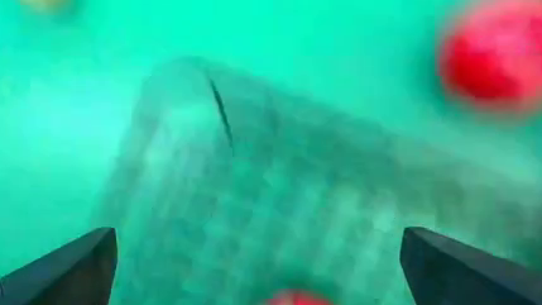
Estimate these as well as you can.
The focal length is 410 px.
1. After a vertical cut through the gripper's center, which piece, left or right, should I keep to hold on to the red tomato at (508, 51)?
right
2. Which side edge, left or right, could the red tomato at (508, 51) reach with the shorter sideways trip?
right
